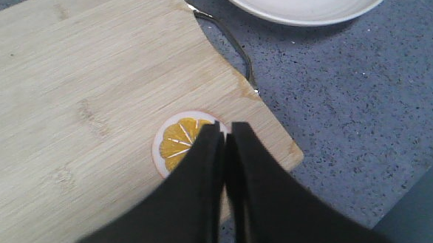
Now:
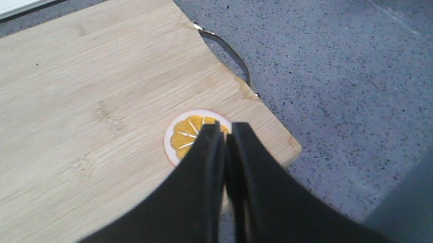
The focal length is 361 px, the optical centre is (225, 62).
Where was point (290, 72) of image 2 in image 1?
[294, 61]
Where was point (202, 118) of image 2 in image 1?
[196, 121]
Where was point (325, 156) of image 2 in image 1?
[329, 161]
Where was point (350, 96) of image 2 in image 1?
[360, 90]
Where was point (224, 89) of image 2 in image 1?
[220, 86]
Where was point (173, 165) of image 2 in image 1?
[162, 176]
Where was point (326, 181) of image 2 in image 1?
[328, 189]
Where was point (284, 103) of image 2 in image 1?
[286, 99]
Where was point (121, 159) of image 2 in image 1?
[106, 169]
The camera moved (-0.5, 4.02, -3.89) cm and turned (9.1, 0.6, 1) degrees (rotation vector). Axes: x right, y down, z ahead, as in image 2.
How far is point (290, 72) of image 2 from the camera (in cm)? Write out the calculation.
Same point in image 1: (294, 61)
Lens distortion: small
With the camera's turn undone = (294, 61) rotated by (-9.1, -0.6, -1) degrees = (291, 118)
Parallax in y = 118 - 72 = 46 px
Pixels from centre = 118 - 62 = 56 px
Depth = (focal length * move down - pixels from centre * move ahead) / parallax = (361 * 4.02 - 56 * (-3.89)) / 46 = (1451.22 - (-217.84)) / 46 = 1669.06 / 46 = 36.3 cm
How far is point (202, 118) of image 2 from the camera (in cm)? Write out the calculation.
Same point in image 1: (196, 121)
Lens distortion: small
With the camera's turn undone = (196, 121) rotated by (-9.1, -0.6, -1) degrees = (193, 183)
Parallax in y = 183 - 118 = 65 px
Pixels from centre = 183 - 62 = 121 px
Depth = (focal length * move down - pixels from centre * move ahead) / parallax = (361 * 4.02 - 121 * (-3.89)) / 65 = (1451.22 - (-470.69)) / 65 = 1921.91 / 65 = 29.6 cm
